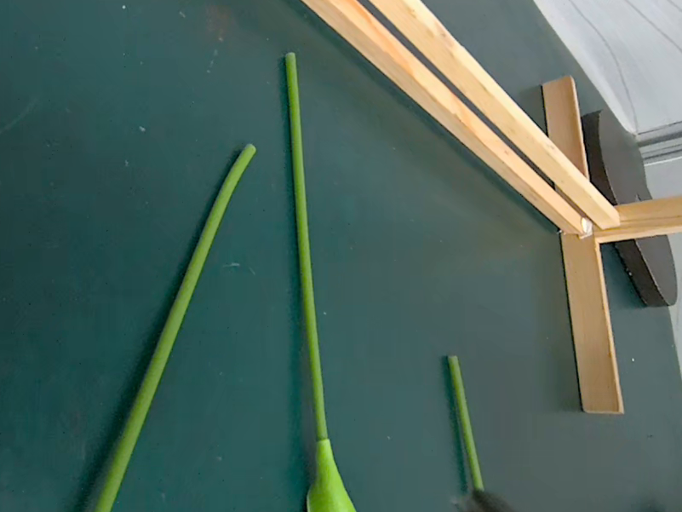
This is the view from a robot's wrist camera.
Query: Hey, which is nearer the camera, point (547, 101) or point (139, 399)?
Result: point (139, 399)
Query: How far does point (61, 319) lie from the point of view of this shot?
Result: approx. 6.2 inches
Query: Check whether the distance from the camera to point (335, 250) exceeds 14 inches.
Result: no
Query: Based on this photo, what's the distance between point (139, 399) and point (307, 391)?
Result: approx. 3.3 inches
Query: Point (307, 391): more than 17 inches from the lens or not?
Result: no
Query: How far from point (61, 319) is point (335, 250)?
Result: approx. 5.6 inches
